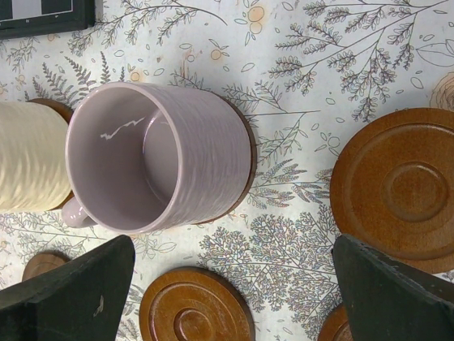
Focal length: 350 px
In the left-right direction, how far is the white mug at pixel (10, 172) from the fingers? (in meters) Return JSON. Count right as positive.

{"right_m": -0.172}

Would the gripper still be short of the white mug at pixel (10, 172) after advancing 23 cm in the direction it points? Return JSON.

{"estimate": false}

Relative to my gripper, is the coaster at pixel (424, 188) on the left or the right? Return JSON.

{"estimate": "right"}

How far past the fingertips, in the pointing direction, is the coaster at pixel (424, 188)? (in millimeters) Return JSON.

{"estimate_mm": 71}

